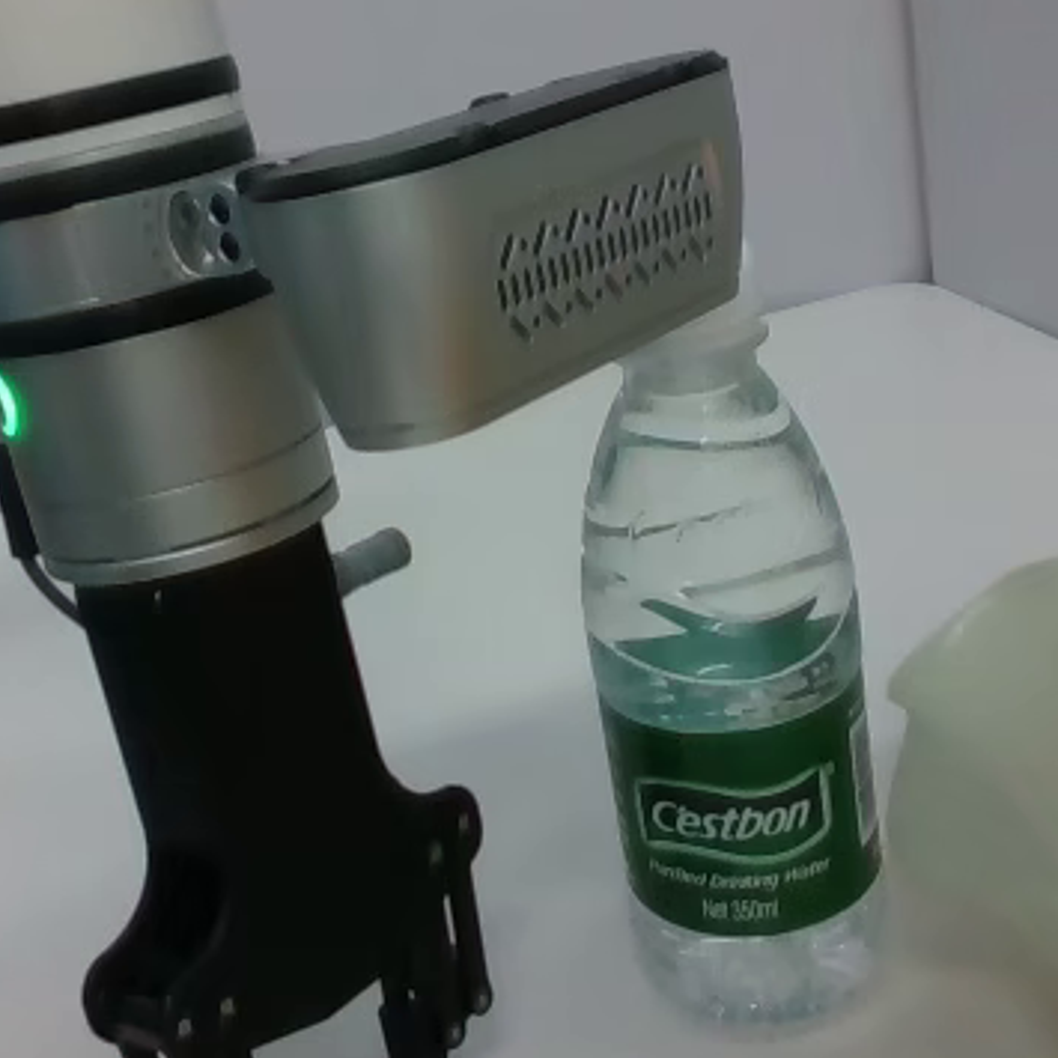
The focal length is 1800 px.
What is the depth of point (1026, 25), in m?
0.728
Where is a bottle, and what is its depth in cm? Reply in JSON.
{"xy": [719, 570], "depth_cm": 37.0}
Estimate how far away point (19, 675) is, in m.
0.646
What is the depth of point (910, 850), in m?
0.386
